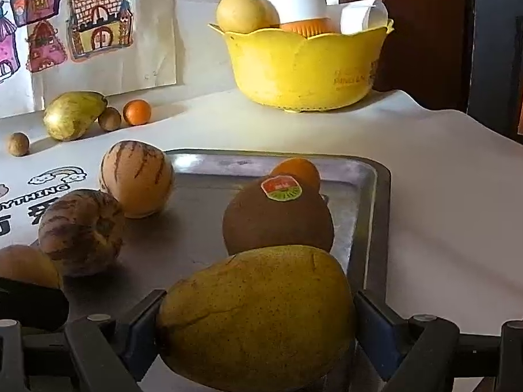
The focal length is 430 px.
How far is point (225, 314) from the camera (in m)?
0.114
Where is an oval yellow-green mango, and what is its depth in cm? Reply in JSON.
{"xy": [262, 321], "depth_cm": 11.3}
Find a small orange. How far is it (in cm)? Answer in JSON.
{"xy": [137, 111], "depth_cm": 47.2}
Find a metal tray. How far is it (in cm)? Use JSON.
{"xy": [176, 243], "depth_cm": 26.2}
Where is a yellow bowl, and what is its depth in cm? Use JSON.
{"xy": [285, 69], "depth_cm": 43.2}
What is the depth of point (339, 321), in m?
0.119
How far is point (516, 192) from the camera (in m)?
0.302
